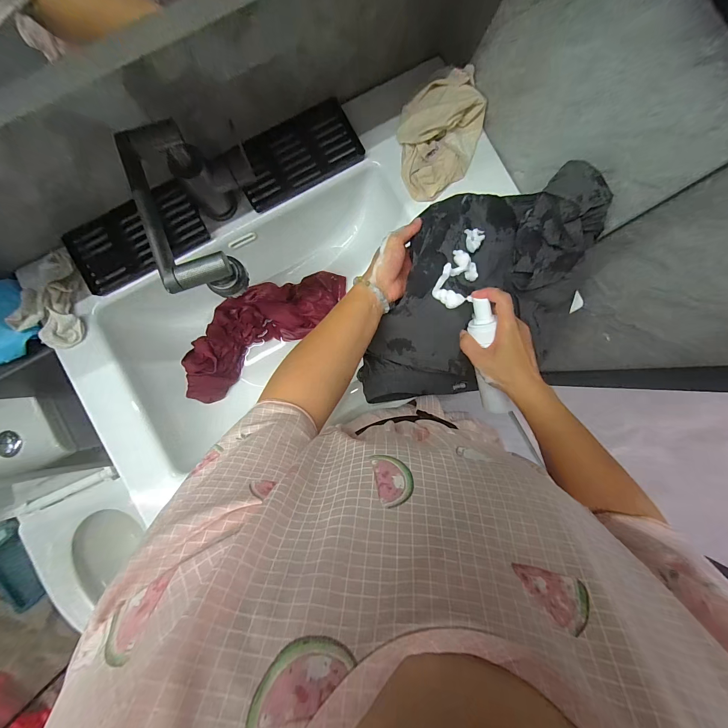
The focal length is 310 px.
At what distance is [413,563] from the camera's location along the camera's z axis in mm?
166

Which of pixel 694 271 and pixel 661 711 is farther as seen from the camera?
pixel 694 271

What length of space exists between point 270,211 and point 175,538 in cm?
49.4

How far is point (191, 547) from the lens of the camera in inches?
7.07

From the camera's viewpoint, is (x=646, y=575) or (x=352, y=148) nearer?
(x=646, y=575)

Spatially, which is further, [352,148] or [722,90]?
[352,148]

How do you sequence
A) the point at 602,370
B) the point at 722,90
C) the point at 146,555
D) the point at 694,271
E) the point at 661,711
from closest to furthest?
the point at 661,711
the point at 146,555
the point at 722,90
the point at 694,271
the point at 602,370

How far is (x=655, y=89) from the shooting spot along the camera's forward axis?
302mm

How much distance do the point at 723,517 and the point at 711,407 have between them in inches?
17.41

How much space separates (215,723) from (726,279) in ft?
2.164

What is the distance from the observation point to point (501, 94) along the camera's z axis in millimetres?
465

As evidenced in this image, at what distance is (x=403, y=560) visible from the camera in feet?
0.552

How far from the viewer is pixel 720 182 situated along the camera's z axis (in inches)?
14.30

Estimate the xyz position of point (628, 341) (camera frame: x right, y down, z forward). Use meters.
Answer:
(0.498, -0.042, 0.583)

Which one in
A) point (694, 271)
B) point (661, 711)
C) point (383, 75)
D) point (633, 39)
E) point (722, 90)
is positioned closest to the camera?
point (661, 711)

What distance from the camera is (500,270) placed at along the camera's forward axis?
45.3 cm

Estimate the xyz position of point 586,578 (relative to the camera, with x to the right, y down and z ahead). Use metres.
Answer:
(0.122, 0.118, 0.169)

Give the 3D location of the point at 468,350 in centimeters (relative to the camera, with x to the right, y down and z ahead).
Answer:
(13.3, -1.7, 39.3)

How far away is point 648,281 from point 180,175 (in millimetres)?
721

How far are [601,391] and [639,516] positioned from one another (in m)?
1.126

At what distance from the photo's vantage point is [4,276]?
0.506m

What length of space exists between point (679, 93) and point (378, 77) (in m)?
0.403

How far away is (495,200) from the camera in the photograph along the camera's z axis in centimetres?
42.1
